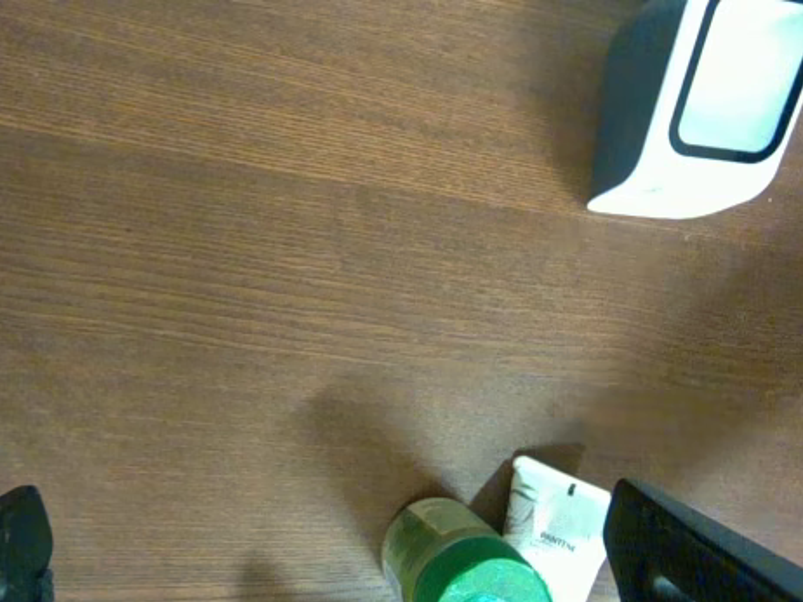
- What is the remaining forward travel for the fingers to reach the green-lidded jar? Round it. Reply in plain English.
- Along the gripper's pointing direction, the green-lidded jar lies ahead of the fingertips by 0.12 meters.
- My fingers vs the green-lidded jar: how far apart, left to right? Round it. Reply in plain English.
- The lateral offset of the green-lidded jar from the gripper fingertips is 0.06 meters to the right.
